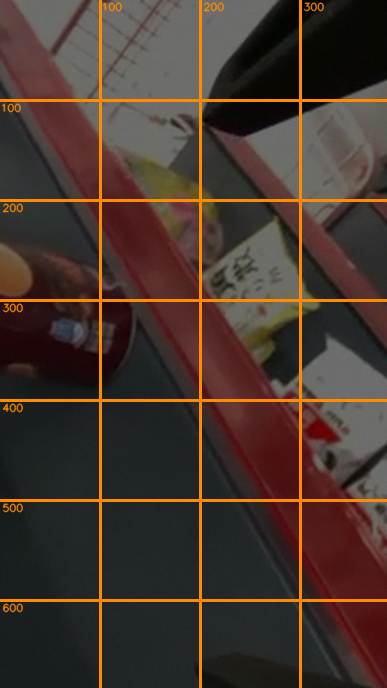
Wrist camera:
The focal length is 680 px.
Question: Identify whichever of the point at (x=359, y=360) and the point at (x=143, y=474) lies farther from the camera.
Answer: The point at (x=359, y=360)

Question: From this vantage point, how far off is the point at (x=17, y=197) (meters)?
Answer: 0.451 m

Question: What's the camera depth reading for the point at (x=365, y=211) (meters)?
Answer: 1.240 m

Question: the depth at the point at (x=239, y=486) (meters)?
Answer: 0.304 m

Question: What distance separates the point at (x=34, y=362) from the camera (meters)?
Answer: 0.349 m

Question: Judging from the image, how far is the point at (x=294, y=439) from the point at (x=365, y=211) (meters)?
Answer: 0.991 m

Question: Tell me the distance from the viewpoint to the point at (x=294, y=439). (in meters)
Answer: 0.327 m

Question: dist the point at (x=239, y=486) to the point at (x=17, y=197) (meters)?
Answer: 0.250 m

